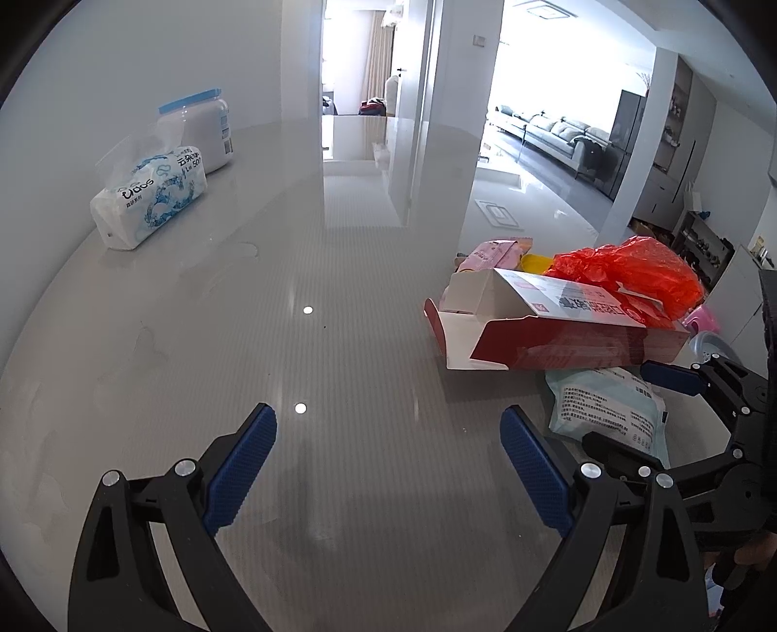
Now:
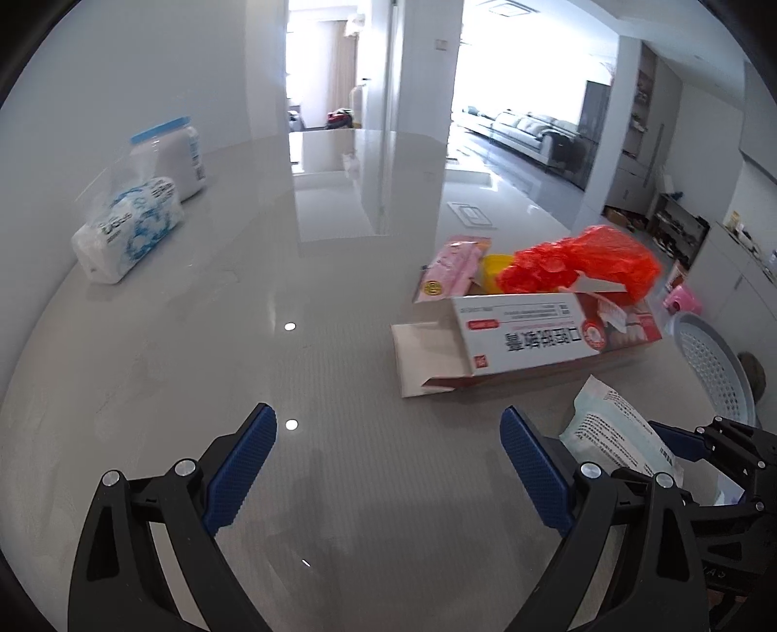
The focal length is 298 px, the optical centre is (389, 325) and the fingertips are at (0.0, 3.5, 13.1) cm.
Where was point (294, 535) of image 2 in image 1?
[294, 525]
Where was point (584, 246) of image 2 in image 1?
[629, 257]
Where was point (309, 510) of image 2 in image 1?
[313, 500]
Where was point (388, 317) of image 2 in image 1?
[410, 310]
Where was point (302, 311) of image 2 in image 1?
[321, 296]
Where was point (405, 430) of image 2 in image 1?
[418, 424]
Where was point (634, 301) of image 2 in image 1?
[671, 320]
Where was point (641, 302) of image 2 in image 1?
[677, 321]
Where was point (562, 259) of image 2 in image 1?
[603, 268]
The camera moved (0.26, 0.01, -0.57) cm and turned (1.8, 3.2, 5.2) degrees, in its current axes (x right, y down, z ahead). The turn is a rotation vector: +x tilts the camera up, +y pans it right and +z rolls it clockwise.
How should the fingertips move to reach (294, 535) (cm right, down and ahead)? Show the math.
In image 1: (294, 525)
Lens distortion: too large to triangulate
Depth: about 11.9 cm
Right of the camera: about -4.8 cm
Down from the camera: about 10.7 cm
Offset = (right, down, depth) - fingertips = (-4.8, 10.7, 11.9) - (0.0, 3.5, 13.1) = (-4.8, 7.2, -1.2) cm
Between the fingers? no
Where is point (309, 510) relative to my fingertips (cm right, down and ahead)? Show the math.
In image 1: (313, 500)
Lens distortion: too large to triangulate
Depth: about 13.0 cm
Right of the camera: about -4.2 cm
Down from the camera: about 9.7 cm
Offset = (right, down, depth) - fingertips = (-4.2, 9.7, 13.0) - (0.0, 3.5, 13.1) = (-4.2, 6.2, -0.1) cm
Between the fingers? no
